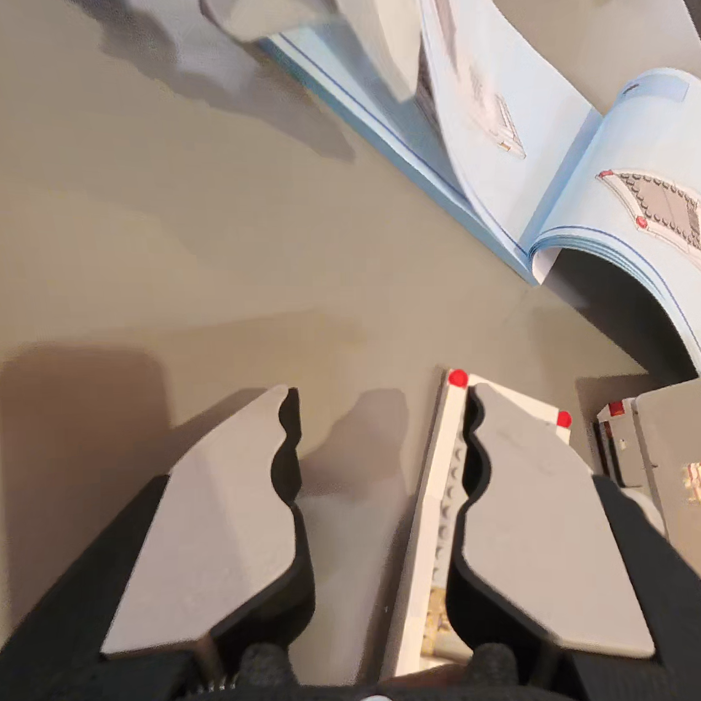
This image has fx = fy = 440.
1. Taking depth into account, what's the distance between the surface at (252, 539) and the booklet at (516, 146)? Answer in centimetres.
It comes to 24.2 centimetres.
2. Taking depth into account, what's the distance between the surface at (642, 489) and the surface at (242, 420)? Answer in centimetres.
It comes to 17.6 centimetres.
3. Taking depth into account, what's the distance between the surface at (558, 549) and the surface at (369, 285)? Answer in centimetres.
It comes to 14.6 centimetres.
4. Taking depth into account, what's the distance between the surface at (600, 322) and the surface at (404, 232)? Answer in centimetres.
It comes to 11.6 centimetres.
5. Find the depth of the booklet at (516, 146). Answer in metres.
Depth: 0.245 metres.
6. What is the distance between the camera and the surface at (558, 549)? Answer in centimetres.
It's about 6.8 centimetres away.
